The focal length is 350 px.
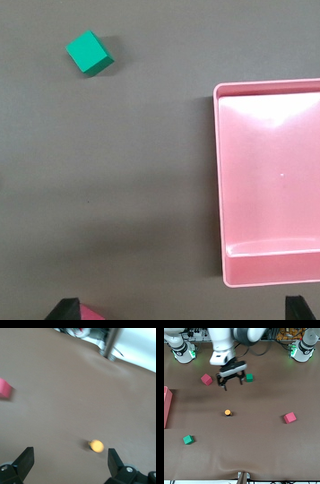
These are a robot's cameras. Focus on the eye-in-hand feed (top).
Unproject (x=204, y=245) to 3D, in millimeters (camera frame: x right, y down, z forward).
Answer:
(84, 159, 638)

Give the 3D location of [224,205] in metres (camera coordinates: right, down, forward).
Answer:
(0.119, 0.084, 0.626)

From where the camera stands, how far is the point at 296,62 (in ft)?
1.902

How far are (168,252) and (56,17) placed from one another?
45.5 centimetres

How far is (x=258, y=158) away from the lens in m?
0.607

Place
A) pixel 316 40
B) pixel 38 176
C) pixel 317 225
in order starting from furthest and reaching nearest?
pixel 38 176, pixel 317 225, pixel 316 40

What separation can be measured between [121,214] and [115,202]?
0.080ft

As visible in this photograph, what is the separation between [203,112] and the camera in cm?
61.0

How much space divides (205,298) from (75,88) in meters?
0.456

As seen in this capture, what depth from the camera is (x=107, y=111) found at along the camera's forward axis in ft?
2.071

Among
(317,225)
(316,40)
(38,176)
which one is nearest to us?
(316,40)

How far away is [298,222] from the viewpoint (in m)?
0.611

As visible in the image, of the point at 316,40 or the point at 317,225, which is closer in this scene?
the point at 316,40

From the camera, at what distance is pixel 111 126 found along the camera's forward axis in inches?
24.94

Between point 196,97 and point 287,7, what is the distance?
21.4 centimetres

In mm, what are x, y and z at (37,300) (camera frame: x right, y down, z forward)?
(-234, 273, 692)

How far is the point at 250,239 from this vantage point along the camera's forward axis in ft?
2.061

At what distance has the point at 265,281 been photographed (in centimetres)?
54.3

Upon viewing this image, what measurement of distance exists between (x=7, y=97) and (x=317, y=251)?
0.627 metres

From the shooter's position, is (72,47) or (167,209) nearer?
(72,47)

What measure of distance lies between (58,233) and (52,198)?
67mm

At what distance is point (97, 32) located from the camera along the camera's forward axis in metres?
0.617
